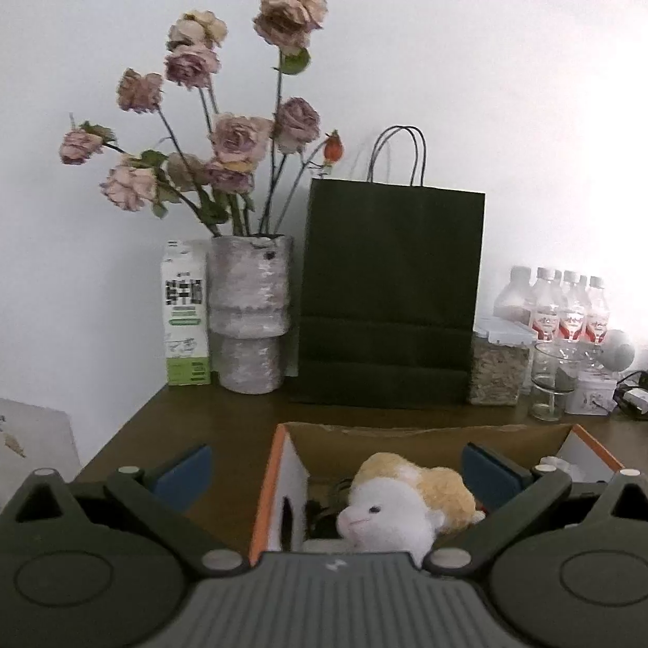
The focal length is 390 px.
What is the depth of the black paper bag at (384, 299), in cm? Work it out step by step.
Real size ≈ 33.1 cm
Edge pixels: (375, 407), (394, 185)
Apparent size = √((394 - 375)² + (407 - 185)²) = 223 px
Distance = focal length × real size / apparent size = 390 × 33.1 / 223 = 57.9 cm
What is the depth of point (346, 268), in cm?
54.1
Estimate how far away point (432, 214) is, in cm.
51.5
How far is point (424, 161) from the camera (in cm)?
58.5
